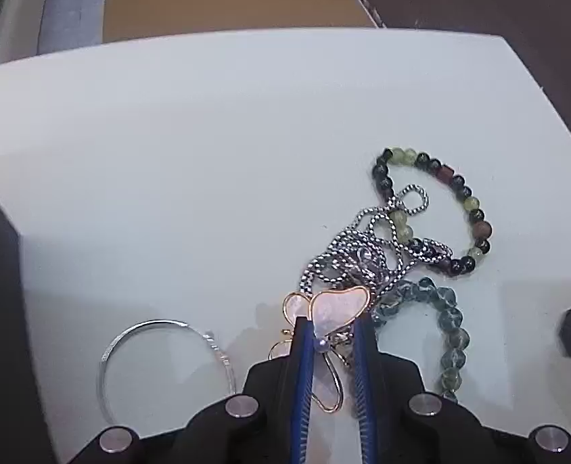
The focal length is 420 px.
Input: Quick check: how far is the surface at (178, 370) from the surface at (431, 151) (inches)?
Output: 6.7 in
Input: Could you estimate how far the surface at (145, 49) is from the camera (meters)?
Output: 0.208 m
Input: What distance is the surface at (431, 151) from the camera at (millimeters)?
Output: 217 mm
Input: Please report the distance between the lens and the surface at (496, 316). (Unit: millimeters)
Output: 181 mm
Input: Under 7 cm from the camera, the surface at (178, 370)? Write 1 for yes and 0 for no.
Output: 0
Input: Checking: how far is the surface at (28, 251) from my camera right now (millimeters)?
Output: 150 mm
